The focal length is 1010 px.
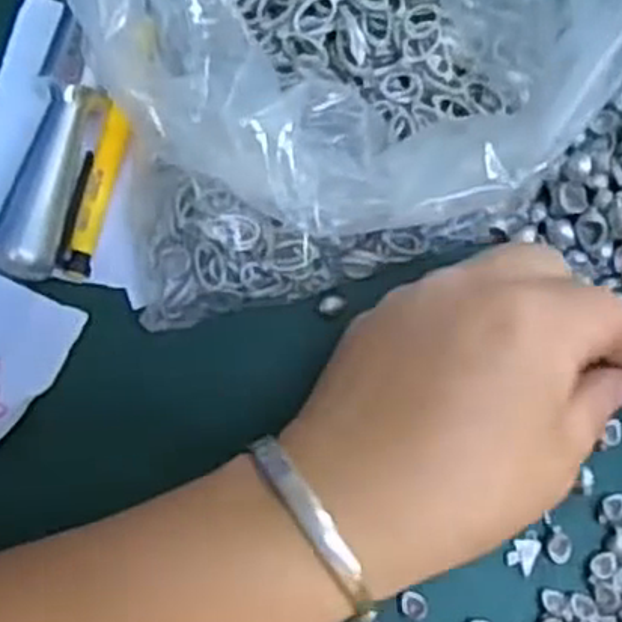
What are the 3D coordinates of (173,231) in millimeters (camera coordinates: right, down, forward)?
(-44, -25, 323)

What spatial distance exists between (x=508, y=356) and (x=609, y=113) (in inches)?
5.30

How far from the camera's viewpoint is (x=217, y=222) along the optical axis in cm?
32.0

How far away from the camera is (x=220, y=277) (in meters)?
0.323

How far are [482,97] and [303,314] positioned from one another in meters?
0.090

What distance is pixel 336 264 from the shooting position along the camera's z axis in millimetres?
332

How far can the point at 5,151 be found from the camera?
33.7cm

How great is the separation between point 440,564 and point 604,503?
0.323 feet

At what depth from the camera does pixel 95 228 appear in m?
0.329

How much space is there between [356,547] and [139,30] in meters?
0.152

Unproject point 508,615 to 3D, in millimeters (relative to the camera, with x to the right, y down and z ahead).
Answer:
(64, 99, 323)

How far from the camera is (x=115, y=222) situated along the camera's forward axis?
0.330 metres

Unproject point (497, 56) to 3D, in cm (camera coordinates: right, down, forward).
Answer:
(6.1, -8.3, 34.1)

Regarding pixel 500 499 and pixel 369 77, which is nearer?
pixel 500 499

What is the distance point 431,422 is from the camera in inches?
9.94

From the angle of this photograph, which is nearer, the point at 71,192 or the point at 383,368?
the point at 383,368

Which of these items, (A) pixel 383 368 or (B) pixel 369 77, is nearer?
(A) pixel 383 368

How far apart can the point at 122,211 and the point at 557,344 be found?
149mm

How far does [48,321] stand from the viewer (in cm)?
32.8

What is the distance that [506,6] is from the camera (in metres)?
0.341

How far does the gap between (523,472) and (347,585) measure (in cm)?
5.3
